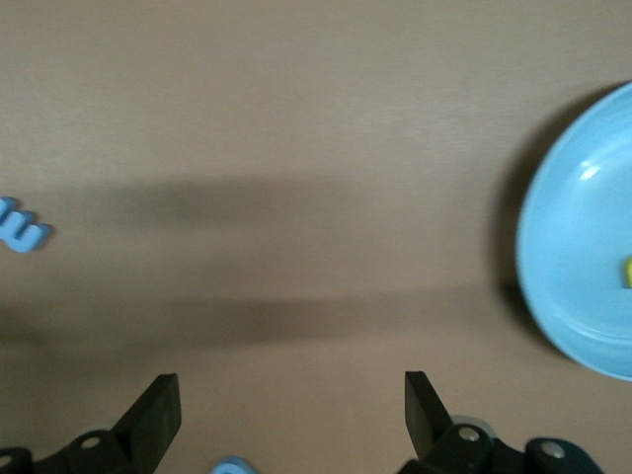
From the look of it, the surface at [109, 373] is 279mm from the camera.
The surface at [50, 117] is at a depth of 244mm.
The distance from the surface at [109, 373] to the surface at [267, 242] is 155mm.
From the viewpoint of this photo, the surface at [267, 242] is 259mm away.
The range from the camera to the surface at [466, 344] is 272mm.
The z-distance from the camera to the surface at [598, 198] is 247mm.
The camera's distance to the surface at [168, 275] comes out to 264mm.
Measured point to point, the surface at [50, 117] and the surface at [598, 198] are 360mm apart.
